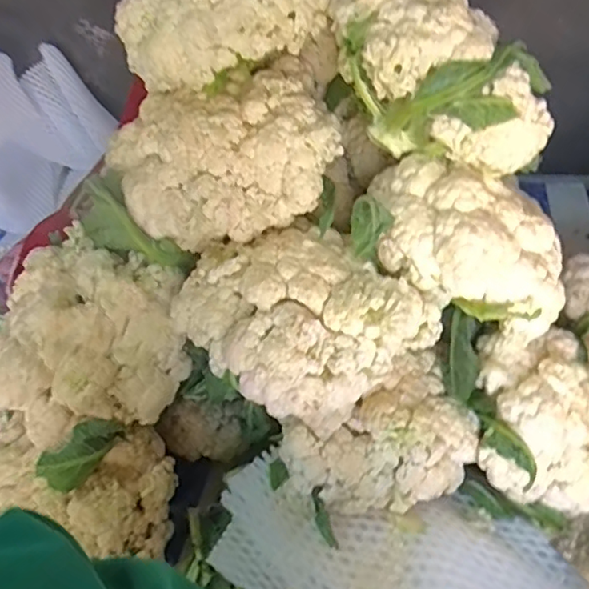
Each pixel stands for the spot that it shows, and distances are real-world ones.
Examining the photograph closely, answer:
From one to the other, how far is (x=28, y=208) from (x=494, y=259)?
2.636 feet

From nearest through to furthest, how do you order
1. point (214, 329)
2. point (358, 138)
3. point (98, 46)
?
point (214, 329) < point (358, 138) < point (98, 46)

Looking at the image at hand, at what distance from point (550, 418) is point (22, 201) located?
85.3 cm

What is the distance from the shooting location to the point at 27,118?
98.2 cm

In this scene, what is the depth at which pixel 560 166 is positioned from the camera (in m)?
0.96

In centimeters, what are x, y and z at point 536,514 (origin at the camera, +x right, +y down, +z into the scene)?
(21.1, 19.2, 50.8)

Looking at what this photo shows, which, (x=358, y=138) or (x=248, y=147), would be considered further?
(x=358, y=138)

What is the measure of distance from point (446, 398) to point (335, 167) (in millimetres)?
249

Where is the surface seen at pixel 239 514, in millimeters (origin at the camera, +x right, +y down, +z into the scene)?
(-47, 188, 496)

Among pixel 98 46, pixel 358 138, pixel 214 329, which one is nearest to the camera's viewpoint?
pixel 214 329

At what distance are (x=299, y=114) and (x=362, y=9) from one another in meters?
0.10

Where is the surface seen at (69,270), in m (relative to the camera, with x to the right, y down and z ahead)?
(-0.200, -0.022, 0.516)

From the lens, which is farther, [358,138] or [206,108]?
[358,138]

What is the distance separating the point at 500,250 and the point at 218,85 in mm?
274

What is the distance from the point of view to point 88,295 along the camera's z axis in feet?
1.62

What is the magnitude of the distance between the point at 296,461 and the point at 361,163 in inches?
11.63

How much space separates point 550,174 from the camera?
0.97 metres

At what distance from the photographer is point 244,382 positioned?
0.43m

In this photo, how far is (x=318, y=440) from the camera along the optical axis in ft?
1.56

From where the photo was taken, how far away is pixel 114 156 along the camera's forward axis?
1.794 feet

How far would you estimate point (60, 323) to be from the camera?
0.47 m

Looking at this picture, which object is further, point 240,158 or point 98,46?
point 98,46

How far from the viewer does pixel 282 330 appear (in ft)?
1.43
